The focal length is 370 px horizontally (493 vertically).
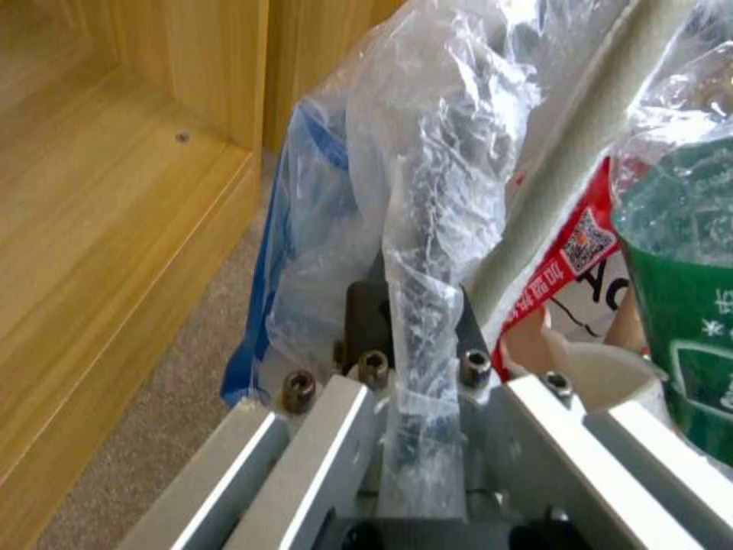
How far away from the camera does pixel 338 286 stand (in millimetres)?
160

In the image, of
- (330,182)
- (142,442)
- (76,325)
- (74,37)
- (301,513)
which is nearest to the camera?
(301,513)

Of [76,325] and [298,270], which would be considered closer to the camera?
[298,270]

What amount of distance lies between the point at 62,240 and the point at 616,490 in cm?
41.7

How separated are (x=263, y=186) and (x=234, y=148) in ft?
0.34

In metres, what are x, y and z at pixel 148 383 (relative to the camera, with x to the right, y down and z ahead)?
(-0.225, 0.081, 0.382)

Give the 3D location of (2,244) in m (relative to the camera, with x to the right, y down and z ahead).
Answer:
(-0.313, -0.023, 0.315)

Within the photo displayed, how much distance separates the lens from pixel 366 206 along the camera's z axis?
0.478 ft

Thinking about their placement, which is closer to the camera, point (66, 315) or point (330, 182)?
point (330, 182)

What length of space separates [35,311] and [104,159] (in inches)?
5.45

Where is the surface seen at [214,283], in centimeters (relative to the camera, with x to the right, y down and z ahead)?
(-18.3, 0.3, 45.2)

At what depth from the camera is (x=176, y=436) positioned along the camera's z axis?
1.213 feet

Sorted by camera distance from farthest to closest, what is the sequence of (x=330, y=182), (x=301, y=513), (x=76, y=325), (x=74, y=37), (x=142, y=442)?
(x=74, y=37) → (x=142, y=442) → (x=76, y=325) → (x=330, y=182) → (x=301, y=513)

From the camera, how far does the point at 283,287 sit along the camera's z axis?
17.4 cm

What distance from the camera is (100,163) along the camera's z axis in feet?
1.23

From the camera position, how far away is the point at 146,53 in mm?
424

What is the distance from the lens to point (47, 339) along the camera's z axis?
0.29 metres

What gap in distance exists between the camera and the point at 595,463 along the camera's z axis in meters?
0.07

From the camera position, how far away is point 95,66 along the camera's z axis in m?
0.43

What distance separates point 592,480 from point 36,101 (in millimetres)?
535

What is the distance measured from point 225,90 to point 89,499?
1.082 feet

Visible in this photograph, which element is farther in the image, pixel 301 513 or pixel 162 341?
pixel 162 341

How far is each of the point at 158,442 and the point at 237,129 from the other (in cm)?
26.6
